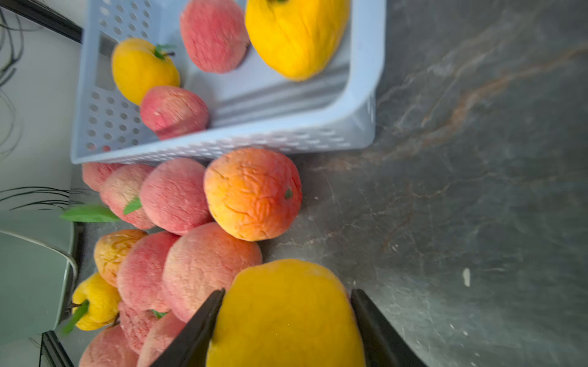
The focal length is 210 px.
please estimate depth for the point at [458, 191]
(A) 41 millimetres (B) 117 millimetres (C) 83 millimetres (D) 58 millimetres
(B) 117 millimetres

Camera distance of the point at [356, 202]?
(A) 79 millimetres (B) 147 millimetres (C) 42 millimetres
(B) 147 millimetres

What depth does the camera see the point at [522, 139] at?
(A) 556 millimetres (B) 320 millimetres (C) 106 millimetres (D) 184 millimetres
(C) 106 millimetres

